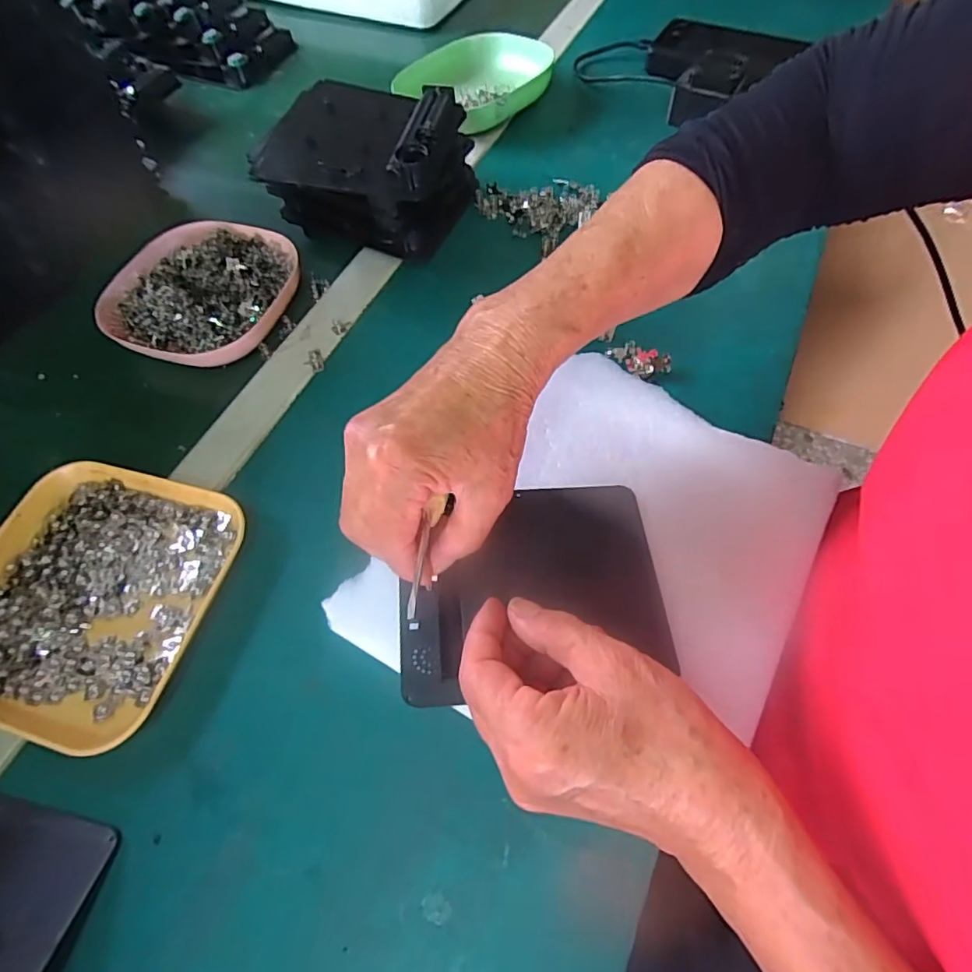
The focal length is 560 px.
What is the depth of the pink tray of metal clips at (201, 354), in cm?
42.2
